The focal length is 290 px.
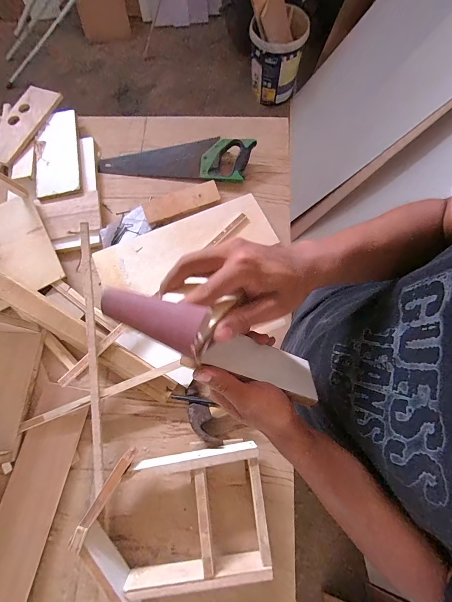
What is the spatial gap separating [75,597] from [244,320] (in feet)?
2.319

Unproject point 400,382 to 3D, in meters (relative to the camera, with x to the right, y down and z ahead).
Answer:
(0.174, 0.081, 0.287)

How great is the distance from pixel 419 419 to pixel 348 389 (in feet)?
0.330

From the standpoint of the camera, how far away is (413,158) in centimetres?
106.5

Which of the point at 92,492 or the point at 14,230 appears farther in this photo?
the point at 14,230

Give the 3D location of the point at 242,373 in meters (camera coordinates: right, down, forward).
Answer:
(0.018, 0.077, 0.304)

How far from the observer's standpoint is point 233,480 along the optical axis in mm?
604

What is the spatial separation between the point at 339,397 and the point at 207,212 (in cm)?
56.2

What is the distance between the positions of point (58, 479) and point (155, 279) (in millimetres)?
484

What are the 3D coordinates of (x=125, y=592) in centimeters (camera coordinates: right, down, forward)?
(-17.4, 50.5, 49.7)

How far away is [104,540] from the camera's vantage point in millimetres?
550

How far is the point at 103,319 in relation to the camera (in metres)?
0.692

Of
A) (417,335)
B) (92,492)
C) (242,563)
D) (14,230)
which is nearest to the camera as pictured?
(417,335)

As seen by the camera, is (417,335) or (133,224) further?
(133,224)

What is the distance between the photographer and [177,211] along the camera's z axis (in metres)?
0.772

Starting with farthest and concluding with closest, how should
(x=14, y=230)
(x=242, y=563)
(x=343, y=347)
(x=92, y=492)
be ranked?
(x=14, y=230)
(x=92, y=492)
(x=242, y=563)
(x=343, y=347)

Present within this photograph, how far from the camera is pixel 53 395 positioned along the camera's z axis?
0.645 metres

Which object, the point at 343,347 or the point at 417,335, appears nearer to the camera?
the point at 417,335

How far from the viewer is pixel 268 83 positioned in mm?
1735

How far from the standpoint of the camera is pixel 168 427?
0.637m

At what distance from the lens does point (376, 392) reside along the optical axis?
312 millimetres

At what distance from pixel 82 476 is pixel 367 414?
0.617 metres

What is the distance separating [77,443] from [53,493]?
0.103 meters
